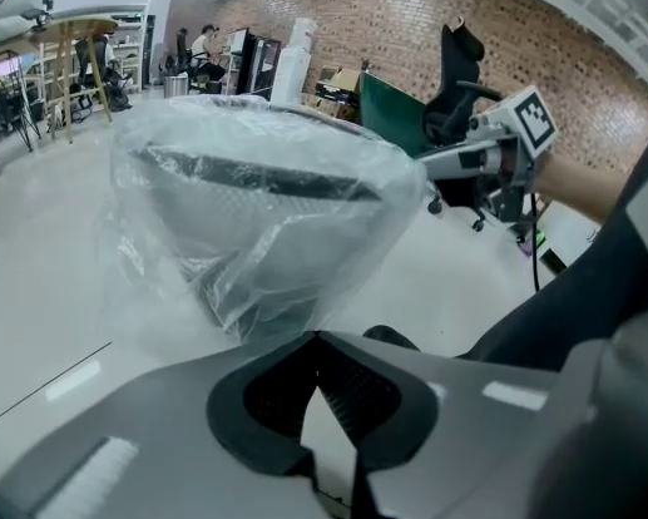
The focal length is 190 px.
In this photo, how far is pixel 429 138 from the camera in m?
0.929

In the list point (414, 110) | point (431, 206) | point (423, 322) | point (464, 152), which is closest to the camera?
point (464, 152)

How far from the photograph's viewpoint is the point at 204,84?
6.853 feet

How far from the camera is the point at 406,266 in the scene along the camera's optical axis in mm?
505

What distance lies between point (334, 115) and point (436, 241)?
1866mm

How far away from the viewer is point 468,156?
16.2cm

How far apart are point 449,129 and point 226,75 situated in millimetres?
3596

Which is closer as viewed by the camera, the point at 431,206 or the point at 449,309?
the point at 449,309

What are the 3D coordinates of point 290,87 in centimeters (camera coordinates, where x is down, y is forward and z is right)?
(-218.3, 182.6, -42.1)

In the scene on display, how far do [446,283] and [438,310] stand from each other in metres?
0.126

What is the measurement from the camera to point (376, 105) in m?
1.286

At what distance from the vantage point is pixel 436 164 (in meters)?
0.181

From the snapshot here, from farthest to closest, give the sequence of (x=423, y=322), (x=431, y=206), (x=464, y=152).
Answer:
(x=431, y=206), (x=423, y=322), (x=464, y=152)

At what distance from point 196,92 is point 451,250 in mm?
4206

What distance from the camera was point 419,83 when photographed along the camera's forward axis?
139.7cm

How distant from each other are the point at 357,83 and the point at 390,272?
82.36 inches

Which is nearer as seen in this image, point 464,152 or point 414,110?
point 464,152

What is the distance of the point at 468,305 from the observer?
0.473 m

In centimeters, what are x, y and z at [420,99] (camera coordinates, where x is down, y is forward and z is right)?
(-167.8, 148.9, 105.0)

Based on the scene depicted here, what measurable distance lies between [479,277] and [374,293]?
51.2 centimetres

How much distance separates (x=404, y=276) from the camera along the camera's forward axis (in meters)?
0.471

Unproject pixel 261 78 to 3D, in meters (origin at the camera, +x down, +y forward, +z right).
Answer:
(-2.720, 2.036, -0.938)
